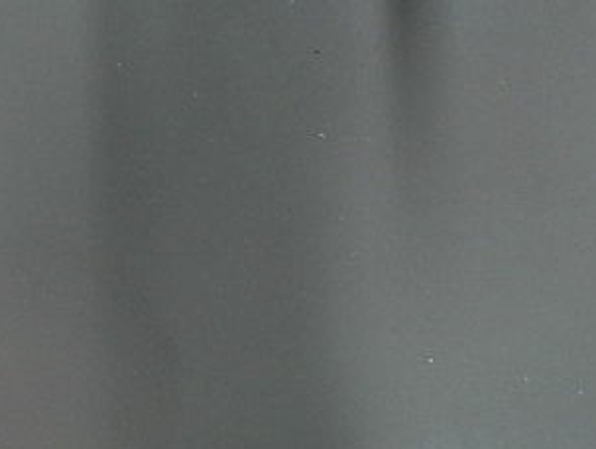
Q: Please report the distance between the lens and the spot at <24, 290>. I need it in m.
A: Approximately 0.393 meters.
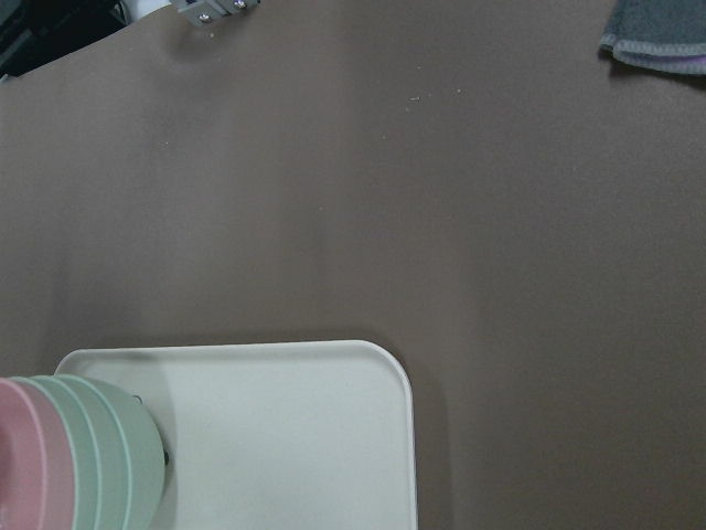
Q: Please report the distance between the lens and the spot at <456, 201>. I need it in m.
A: Approximately 0.304 meters.
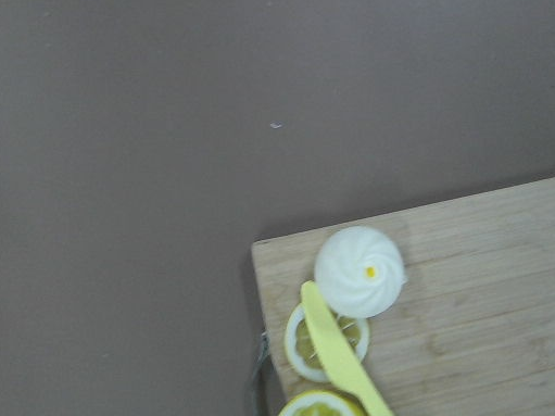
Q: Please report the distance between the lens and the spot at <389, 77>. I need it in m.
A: Approximately 0.386 meters.
